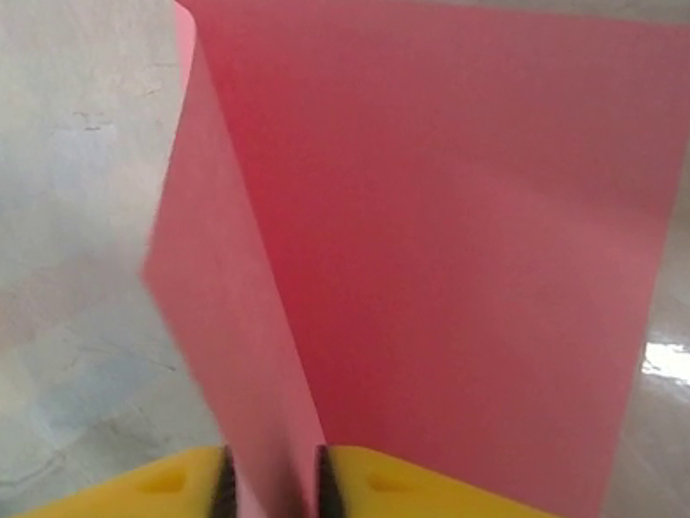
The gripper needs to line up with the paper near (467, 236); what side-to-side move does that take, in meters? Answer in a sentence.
The left/right displacement of the paper near (467, 236) relative to the tool tip is 0.035 meters to the right.
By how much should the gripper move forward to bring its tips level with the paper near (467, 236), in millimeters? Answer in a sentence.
Projected onto the approach axis, the distance from the fingertips to the paper near (467, 236) comes to 43 millimeters.
